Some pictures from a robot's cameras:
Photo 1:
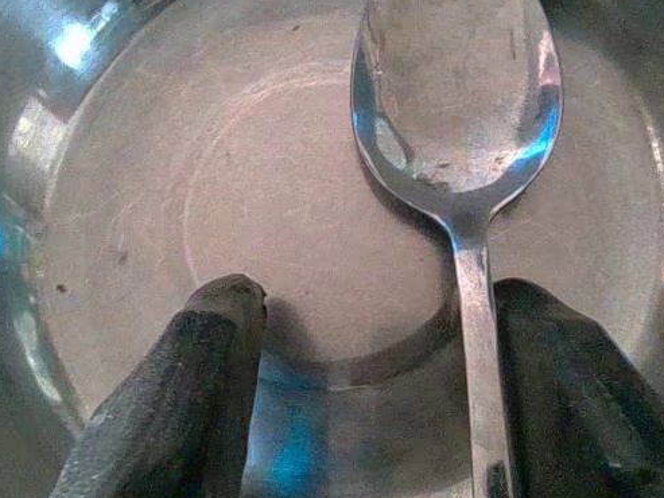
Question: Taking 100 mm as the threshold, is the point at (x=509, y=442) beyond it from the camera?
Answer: no

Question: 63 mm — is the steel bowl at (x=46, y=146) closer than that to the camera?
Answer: no

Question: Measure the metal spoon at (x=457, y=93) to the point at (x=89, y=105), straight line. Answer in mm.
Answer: about 86 mm

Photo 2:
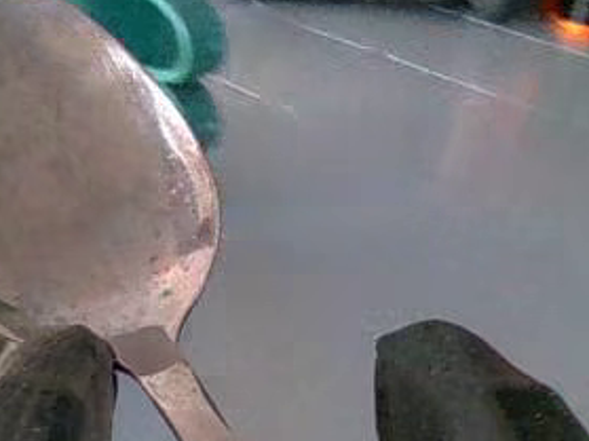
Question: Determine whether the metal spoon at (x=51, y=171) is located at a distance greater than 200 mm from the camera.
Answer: no

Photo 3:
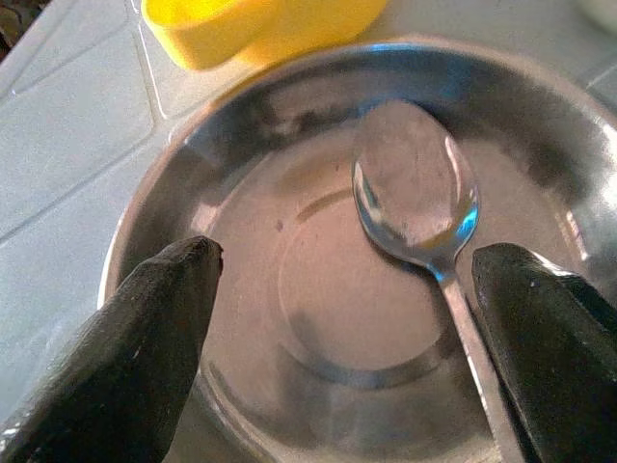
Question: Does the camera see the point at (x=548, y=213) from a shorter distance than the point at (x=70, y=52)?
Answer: yes

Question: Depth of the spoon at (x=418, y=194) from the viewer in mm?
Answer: about 128 mm

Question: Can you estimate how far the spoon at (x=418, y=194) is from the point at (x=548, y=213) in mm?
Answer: about 41 mm

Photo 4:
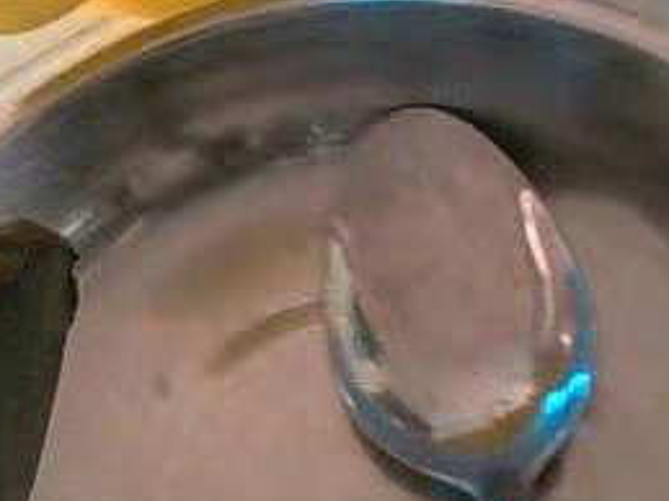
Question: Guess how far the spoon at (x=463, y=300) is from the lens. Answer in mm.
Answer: about 161 mm

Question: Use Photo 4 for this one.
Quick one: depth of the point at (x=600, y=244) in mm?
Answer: about 166 mm

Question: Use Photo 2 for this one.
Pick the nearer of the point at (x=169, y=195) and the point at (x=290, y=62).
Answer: the point at (x=169, y=195)

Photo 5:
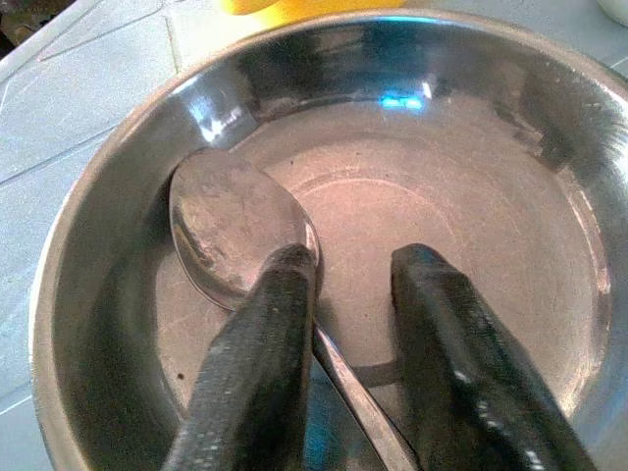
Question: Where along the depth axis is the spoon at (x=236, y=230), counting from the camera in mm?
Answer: about 125 mm

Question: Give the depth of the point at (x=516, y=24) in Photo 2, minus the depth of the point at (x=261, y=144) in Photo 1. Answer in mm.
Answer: 460 mm

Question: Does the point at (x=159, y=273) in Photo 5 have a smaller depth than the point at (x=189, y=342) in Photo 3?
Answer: no

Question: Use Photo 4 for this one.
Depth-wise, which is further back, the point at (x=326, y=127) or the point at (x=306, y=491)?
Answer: the point at (x=326, y=127)

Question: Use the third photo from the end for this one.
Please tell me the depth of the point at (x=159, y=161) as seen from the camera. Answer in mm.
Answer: about 139 mm

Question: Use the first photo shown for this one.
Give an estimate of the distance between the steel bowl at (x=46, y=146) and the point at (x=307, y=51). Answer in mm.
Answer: about 66 mm

